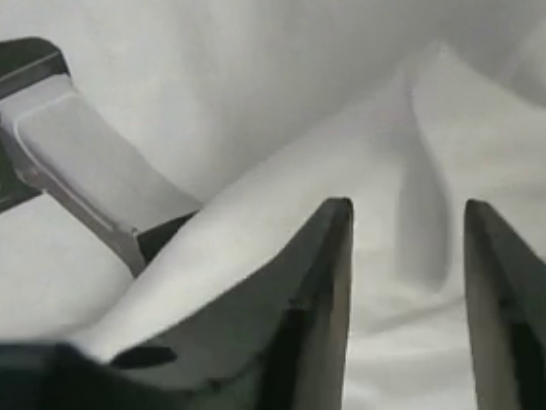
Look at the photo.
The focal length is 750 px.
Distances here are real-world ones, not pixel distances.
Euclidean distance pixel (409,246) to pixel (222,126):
0.076 meters
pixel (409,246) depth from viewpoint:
0.253 meters
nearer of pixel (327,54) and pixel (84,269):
pixel (327,54)
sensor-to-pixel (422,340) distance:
0.269 meters
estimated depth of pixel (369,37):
0.241 meters
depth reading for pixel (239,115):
0.261 meters
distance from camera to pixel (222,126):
0.264 meters
